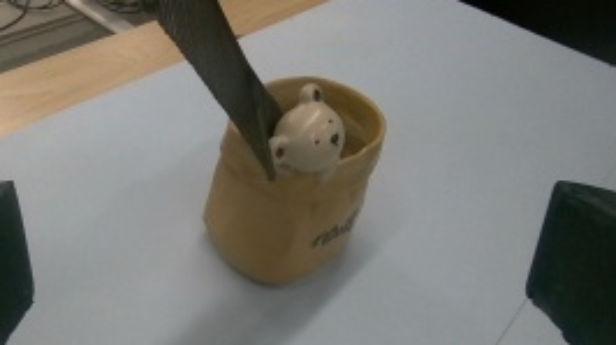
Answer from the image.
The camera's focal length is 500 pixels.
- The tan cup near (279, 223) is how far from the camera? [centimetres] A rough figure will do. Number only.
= 23
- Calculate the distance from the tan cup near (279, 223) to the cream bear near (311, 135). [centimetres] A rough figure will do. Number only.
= 5
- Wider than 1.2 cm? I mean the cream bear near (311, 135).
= yes
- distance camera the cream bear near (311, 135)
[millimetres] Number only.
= 190
